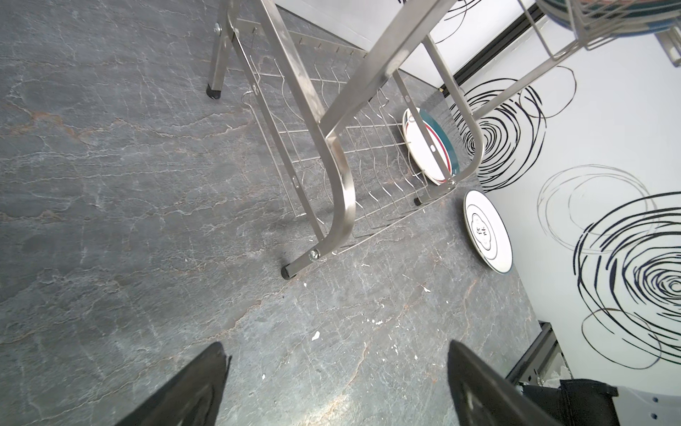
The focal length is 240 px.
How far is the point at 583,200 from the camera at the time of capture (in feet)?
1.910

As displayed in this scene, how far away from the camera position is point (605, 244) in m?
0.558

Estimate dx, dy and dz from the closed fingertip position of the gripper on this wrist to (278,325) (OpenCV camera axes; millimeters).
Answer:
(-62, 56, 156)

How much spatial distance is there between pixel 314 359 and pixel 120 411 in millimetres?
158

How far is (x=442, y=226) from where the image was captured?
1.654 ft

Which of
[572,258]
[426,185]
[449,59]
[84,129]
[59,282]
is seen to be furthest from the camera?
[449,59]

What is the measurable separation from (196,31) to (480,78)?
2.612 ft

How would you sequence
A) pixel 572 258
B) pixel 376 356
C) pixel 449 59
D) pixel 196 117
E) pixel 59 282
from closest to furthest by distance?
pixel 59 282
pixel 196 117
pixel 376 356
pixel 572 258
pixel 449 59

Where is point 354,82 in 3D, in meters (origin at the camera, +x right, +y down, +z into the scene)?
(0.009, -0.070, 0.134)

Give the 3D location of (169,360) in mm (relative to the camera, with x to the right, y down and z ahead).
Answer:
(-137, 109, 193)

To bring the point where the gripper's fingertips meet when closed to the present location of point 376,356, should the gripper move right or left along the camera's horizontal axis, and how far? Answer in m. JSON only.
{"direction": "right", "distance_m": 0.048}

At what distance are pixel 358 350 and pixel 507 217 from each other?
65.1 cm

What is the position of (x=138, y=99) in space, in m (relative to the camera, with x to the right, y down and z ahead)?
(-0.207, -0.113, 0.247)

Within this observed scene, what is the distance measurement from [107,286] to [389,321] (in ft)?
1.008

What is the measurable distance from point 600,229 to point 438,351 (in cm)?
52.7

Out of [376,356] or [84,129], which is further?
[376,356]

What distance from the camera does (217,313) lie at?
0.732 ft

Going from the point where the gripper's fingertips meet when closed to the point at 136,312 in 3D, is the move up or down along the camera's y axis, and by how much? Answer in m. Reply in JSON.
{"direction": "down", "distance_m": 0.021}

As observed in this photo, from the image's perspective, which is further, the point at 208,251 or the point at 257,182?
the point at 257,182

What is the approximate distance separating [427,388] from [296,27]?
610mm

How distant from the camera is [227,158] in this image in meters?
0.280

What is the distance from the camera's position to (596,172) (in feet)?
1.850

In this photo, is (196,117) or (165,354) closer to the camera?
(165,354)

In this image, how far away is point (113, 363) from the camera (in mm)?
175

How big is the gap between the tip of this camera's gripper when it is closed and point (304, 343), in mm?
186

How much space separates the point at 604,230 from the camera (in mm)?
557

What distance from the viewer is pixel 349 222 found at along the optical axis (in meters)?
0.175
